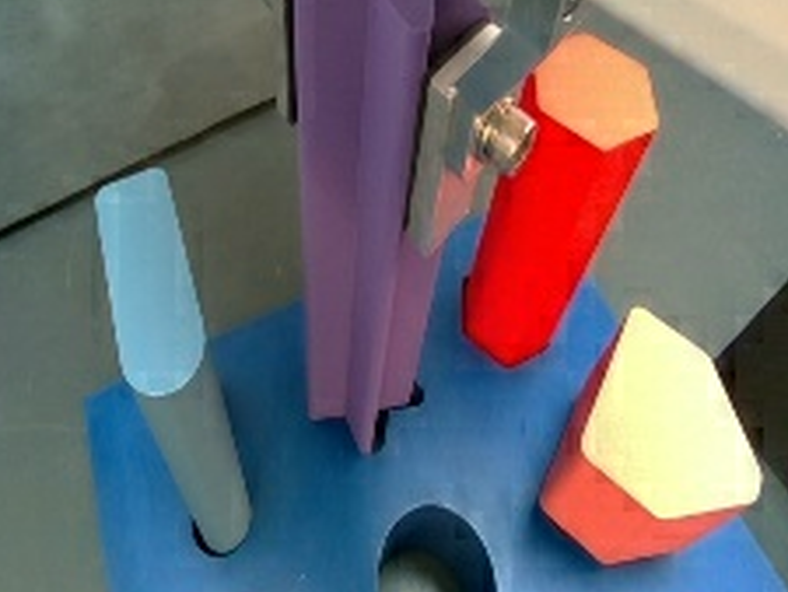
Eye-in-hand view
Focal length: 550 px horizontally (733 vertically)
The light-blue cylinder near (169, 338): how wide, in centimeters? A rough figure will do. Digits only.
2
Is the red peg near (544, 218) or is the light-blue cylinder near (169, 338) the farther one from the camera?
red peg
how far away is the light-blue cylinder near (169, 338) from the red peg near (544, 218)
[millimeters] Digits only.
125
